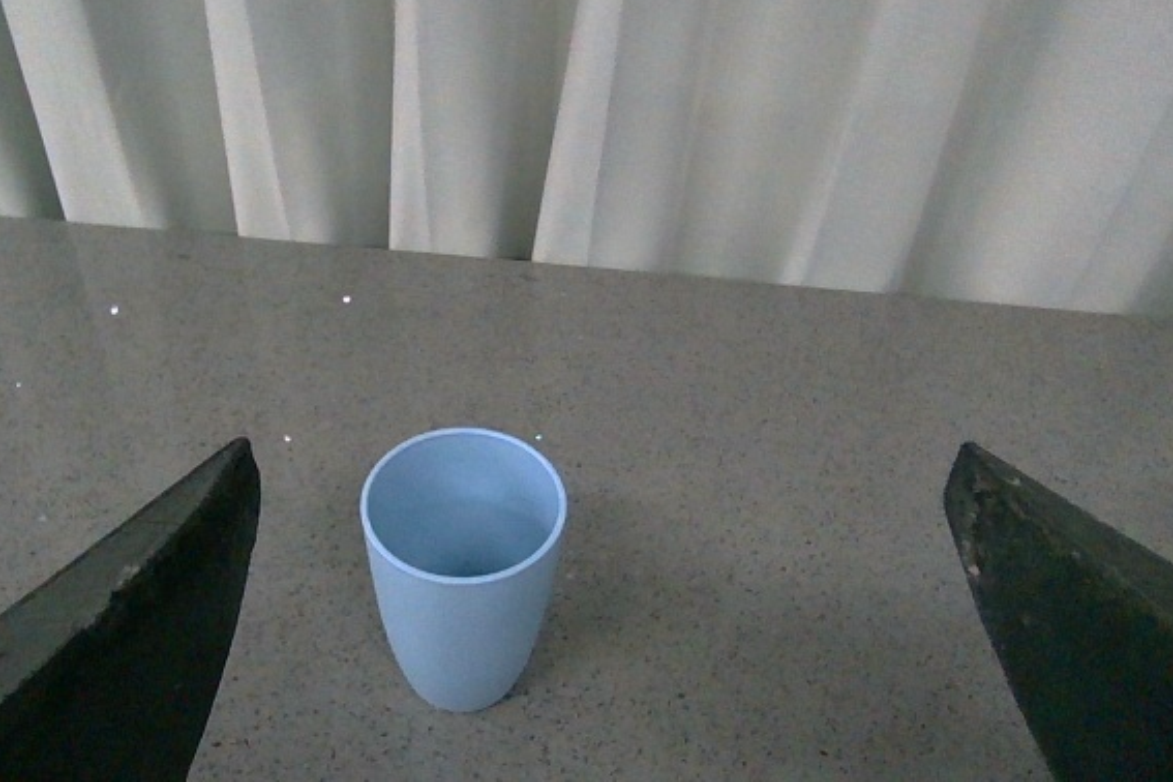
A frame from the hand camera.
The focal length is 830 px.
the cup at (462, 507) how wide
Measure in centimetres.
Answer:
6.8 centimetres.
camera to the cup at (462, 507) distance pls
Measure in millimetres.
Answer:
368 millimetres.
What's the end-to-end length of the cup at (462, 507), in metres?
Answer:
0.117 metres.
